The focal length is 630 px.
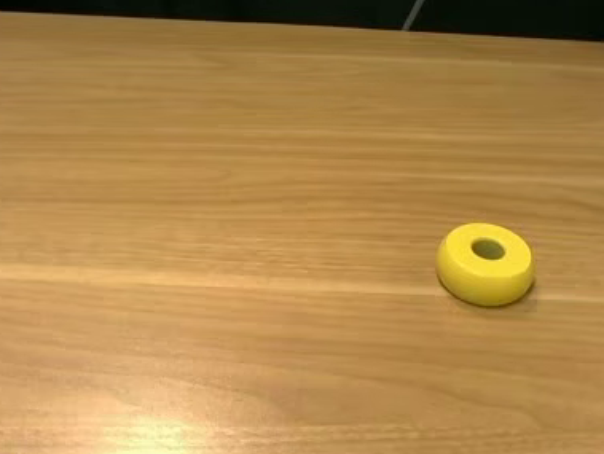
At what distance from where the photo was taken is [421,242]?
34.2 cm

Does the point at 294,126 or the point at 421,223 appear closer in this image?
the point at 421,223

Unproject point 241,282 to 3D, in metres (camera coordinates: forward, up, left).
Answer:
(0.313, -0.028, 0.030)

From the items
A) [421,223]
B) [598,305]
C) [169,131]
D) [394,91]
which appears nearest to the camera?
[598,305]

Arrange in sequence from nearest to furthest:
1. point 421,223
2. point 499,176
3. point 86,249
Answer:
1. point 86,249
2. point 421,223
3. point 499,176

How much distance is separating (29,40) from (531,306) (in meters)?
0.468

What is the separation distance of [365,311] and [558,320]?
9.4 centimetres

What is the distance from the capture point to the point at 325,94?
0.482 meters

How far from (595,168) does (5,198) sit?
368 millimetres

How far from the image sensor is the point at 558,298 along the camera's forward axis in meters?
0.309

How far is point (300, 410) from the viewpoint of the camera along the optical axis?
25.1cm

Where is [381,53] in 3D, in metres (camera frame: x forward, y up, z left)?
(0.550, 0.149, -0.069)

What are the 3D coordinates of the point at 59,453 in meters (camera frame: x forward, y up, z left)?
(0.232, -0.087, 0.093)

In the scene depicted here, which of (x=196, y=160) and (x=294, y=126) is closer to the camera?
(x=196, y=160)

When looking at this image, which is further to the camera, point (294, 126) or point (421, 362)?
point (294, 126)

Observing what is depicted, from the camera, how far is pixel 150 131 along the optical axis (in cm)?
43.1

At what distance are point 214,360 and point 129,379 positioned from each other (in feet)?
0.120

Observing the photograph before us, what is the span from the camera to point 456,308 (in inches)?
11.88

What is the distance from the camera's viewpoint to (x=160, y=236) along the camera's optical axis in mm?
340

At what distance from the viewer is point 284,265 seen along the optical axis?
12.75 inches

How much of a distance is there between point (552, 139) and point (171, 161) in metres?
0.261

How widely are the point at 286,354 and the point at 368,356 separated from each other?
3.7 cm

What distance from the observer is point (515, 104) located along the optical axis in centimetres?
48.0
